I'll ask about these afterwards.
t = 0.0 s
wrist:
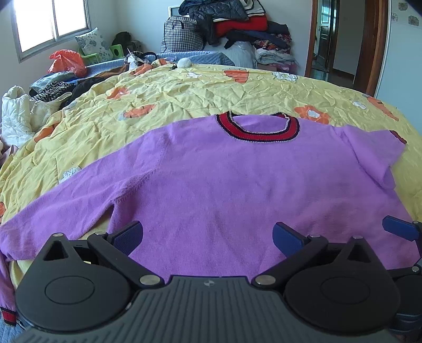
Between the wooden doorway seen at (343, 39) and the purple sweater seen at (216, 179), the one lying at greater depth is the wooden doorway.
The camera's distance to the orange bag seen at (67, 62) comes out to 98.0 cm.
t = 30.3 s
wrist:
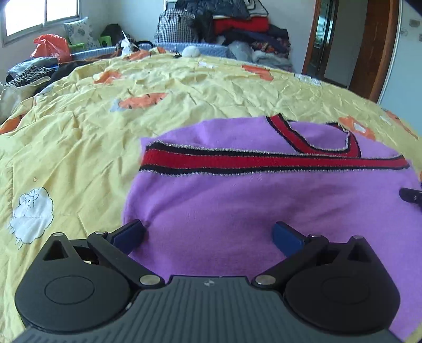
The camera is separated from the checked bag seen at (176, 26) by 133.1 cm.
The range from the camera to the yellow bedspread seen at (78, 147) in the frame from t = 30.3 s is 19.9 cm.
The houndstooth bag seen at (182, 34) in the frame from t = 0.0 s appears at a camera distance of 149.0 cm.
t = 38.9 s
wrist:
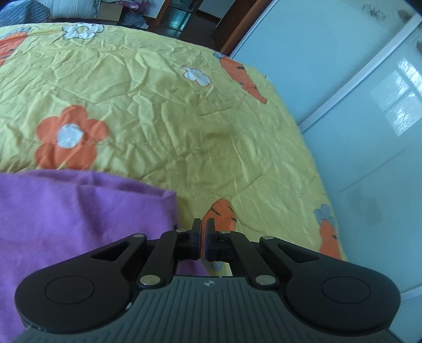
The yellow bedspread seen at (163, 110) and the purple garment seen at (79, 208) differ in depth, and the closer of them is the purple garment.
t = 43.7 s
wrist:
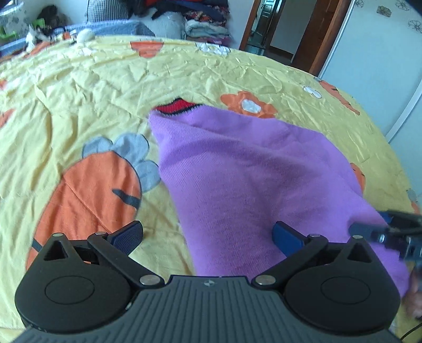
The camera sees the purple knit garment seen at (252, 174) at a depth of 17.3 cm.
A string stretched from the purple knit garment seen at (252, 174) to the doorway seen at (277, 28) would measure 408.3 cm.
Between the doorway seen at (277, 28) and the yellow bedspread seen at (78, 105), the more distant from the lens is the doorway.
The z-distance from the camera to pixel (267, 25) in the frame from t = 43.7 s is 289.5 cm.
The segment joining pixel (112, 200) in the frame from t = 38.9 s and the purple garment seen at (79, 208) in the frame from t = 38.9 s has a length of 3.4 cm.
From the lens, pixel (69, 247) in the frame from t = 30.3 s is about 6.8 cm away.
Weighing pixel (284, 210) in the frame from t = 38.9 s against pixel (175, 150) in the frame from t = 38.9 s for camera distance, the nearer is pixel (175, 150) in the frame from t = 38.9 s.
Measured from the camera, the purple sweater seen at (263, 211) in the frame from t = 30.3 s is 15.1 cm away.
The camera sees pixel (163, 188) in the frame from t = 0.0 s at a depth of 26.7 cm.
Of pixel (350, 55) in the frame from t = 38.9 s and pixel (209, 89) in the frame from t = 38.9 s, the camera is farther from pixel (350, 55) in the frame from t = 38.9 s.
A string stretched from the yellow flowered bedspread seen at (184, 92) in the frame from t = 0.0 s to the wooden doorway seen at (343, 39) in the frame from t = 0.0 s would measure 404.6 cm.
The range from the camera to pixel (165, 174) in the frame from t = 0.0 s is 28.0 cm.
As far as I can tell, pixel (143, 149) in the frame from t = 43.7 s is 20.2 cm from the camera.
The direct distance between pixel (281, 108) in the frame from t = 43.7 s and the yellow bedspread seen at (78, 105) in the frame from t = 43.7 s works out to 32.6 cm.
